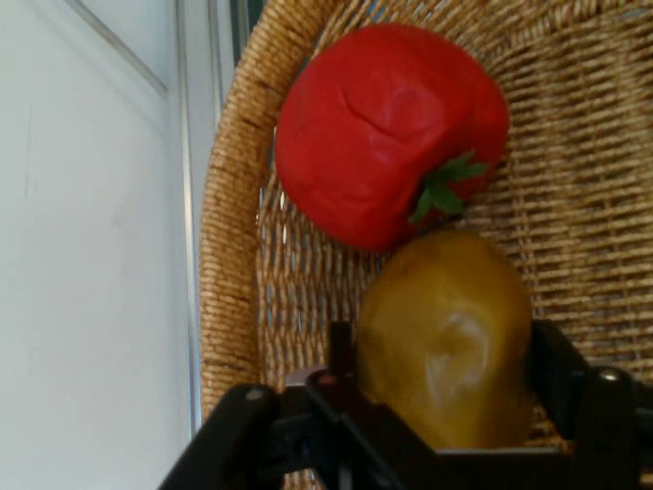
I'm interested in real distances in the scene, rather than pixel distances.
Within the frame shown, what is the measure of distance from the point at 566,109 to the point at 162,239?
0.898 feet

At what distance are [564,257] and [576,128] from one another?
0.156ft

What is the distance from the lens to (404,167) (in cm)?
19.5

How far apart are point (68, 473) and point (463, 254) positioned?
0.837ft

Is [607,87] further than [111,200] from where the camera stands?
No

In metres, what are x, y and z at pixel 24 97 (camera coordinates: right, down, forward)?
(-0.179, -0.087, 0.369)

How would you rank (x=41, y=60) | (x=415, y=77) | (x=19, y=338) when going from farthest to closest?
(x=41, y=60), (x=19, y=338), (x=415, y=77)

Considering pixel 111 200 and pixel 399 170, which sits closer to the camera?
pixel 399 170

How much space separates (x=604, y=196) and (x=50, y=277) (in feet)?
0.94

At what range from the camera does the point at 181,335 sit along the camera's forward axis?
391 millimetres

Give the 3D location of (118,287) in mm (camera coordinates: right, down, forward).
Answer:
(-127, 26, 379)

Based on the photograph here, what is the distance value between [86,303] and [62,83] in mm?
142

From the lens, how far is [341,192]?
0.673 ft

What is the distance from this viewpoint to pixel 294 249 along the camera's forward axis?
0.821ft

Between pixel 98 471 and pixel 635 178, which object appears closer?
pixel 635 178

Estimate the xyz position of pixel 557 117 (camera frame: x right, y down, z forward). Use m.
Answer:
(0.085, -0.047, 0.229)

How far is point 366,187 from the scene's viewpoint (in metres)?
0.20

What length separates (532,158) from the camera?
0.762 feet

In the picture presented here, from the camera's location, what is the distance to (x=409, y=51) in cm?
19.4

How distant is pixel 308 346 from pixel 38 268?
18.4 centimetres

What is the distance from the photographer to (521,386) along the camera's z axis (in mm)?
171

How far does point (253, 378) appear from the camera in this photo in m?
0.23

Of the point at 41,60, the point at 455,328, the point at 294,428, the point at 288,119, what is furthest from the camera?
the point at 41,60
